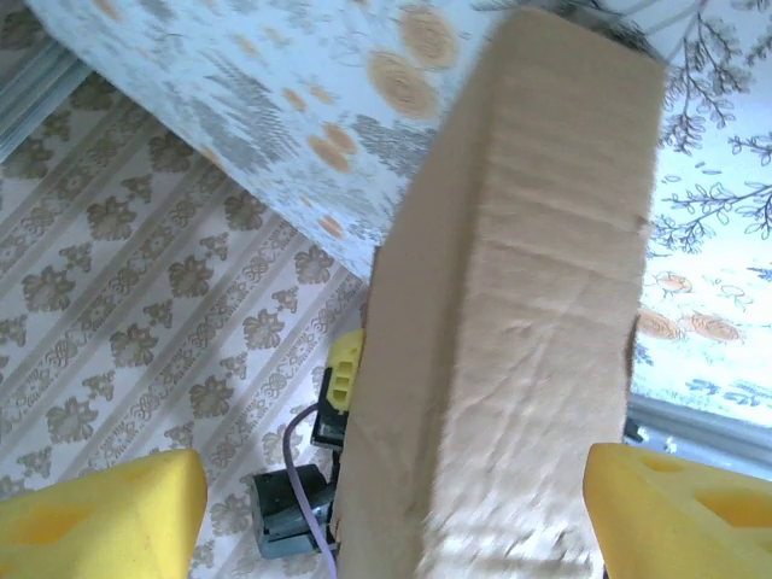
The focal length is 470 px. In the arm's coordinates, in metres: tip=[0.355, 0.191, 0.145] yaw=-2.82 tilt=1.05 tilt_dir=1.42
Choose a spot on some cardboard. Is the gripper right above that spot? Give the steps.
Cardboard: at (504, 296)
Where the gripper would land: (713, 22)
Error right in the image: about -0.002 m
Error up in the image: about -0.012 m
Image right, in the arm's axes = (cos(yaw), sin(yaw)) = (cos(-2.82), sin(-2.82)) = (-0.949, -0.316)
Image up, in the arm's axes = (-sin(yaw), cos(yaw)) = (0.316, -0.949)
Move = error right * image right + error up * image up = -0.002 * (-0.949, -0.316) + (-0.012) * (0.316, -0.949) = (-0.002, 0.012) m
Target = tip + move = (0.355, 0.191) + (-0.002, 0.012) = (0.353, 0.203) m
Length of the move = sqrt((-0.002)^2 + 0.012^2) = 0.012 m
Lined up (within 0.02 m)? 0.012 < 0.02, so yes
